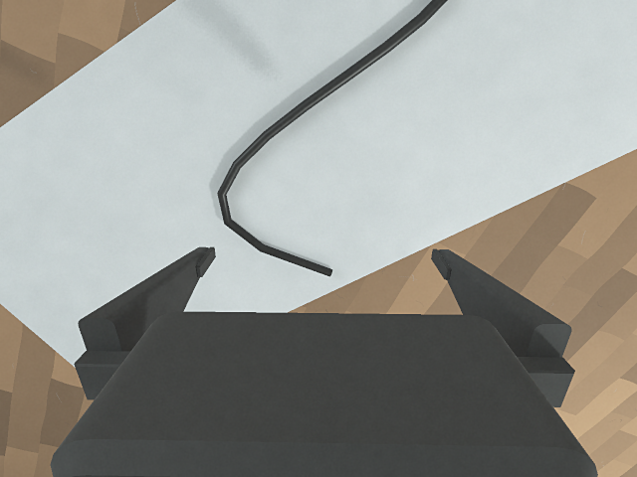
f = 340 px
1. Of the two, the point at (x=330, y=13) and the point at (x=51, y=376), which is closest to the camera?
point at (x=330, y=13)
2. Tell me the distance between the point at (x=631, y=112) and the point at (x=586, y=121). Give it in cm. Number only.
2.8
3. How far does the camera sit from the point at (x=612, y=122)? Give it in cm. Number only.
22.0
